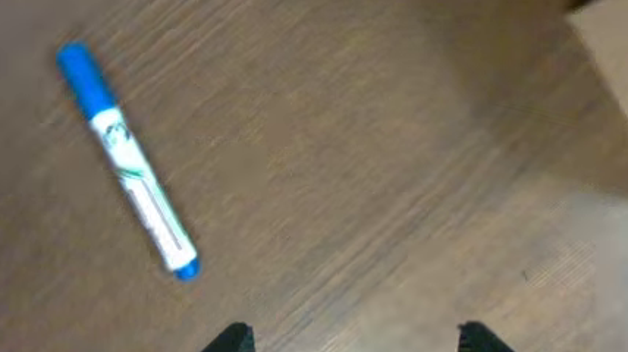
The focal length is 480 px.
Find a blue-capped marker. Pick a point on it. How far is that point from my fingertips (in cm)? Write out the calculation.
Where the fingertips would meet: at (357, 345), depth ≈ 9.5 cm
Blue-capped marker: at (78, 66), depth ≈ 25.4 cm
Ahead = object depth − fingertip depth = 25.4 − 9.5 = 15.9 cm
Right of the fingertips ≈ -15.1 cm
Down from the fingertips ≈ -9.3 cm
Distance = √(ahead² + right² + down²) = √(15.9² + (-15.1)² + (-9.3)²) = 23.8 cm
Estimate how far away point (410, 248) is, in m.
0.28
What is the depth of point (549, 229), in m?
0.28
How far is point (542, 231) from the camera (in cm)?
27.6
